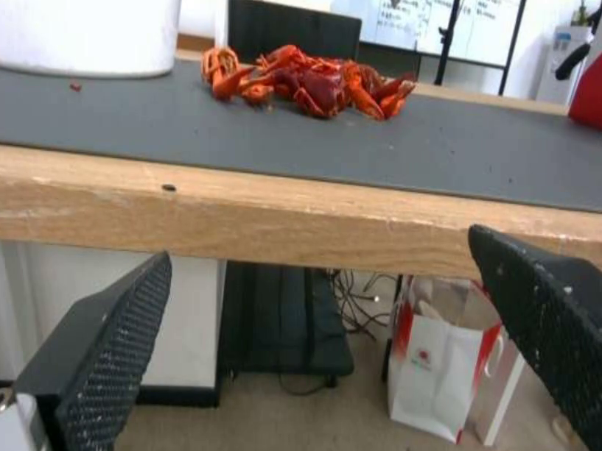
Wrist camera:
Between the spot at column 503, row 7 and the spot at column 600, row 413, the object deeper in the scene is the spot at column 503, row 7.
The spot at column 183, row 318 sits 95.5 cm from the camera.
The distance from the camera to the spot at column 113, row 57 comes out to 30.5 cm.
The spot at column 572, row 450 and the spot at column 183, row 318 sit about 121.0 cm from each other.
As far as I can tell, the spot at column 511, row 418 is 119.4 cm from the camera.
The distance from the camera to the spot at column 572, row 450 comes out to 112.9 cm.
